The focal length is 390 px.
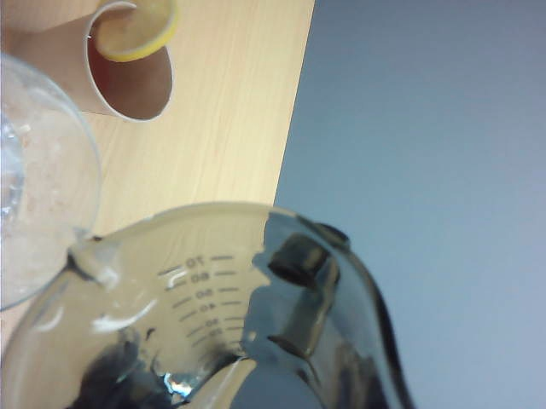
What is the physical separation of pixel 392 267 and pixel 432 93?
0.277 metres

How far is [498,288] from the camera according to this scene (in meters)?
0.518

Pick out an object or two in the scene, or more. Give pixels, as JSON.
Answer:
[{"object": "goblet", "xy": [35, 212]}]

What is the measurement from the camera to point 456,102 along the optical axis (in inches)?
23.11

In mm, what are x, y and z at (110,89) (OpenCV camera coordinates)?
(-130, -88, 302)

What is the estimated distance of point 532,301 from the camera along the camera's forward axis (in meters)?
0.502

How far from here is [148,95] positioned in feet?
0.967

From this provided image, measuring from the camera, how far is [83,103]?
25.9cm

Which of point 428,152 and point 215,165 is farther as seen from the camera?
point 428,152

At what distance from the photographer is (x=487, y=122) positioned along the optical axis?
22.20 inches

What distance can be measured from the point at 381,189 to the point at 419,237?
3.62 inches

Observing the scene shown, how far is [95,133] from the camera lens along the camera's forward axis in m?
0.346

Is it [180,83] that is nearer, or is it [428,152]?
[180,83]

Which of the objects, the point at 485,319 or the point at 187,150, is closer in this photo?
the point at 187,150

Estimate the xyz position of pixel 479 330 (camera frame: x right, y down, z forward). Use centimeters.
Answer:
(26.7, 16.9, 51.8)

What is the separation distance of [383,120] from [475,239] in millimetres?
230

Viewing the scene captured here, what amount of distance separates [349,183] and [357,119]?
0.111 metres

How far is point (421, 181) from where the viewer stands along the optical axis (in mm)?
584
